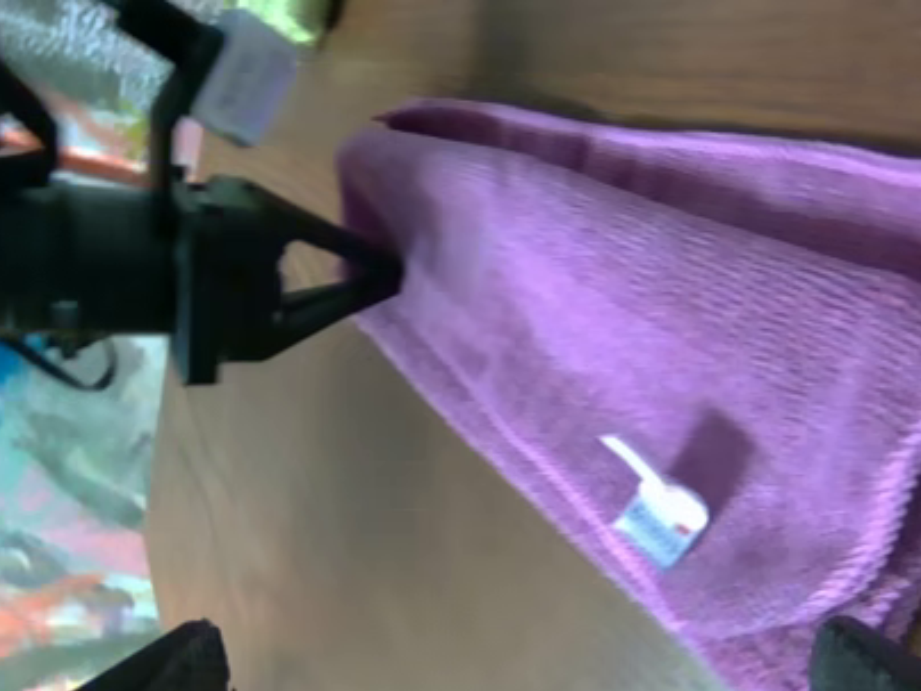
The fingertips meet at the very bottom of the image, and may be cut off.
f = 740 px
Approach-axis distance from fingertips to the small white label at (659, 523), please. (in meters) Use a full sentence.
The fingertips would draw even with the small white label at (659, 523) after a forward move of 0.077 meters.

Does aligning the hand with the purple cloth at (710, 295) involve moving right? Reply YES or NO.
YES

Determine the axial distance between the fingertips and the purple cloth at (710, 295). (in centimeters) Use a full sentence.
To be level with the purple cloth at (710, 295), the gripper must still advance 8.8 centimeters.

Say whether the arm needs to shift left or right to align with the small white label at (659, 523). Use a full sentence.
The small white label at (659, 523) is positioned to the gripper's right.

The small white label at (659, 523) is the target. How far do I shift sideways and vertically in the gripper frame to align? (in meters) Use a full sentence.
To line the gripper up with the small white label at (659, 523) in its own frame, it should move 0.035 meters right and 0.027 meters down.

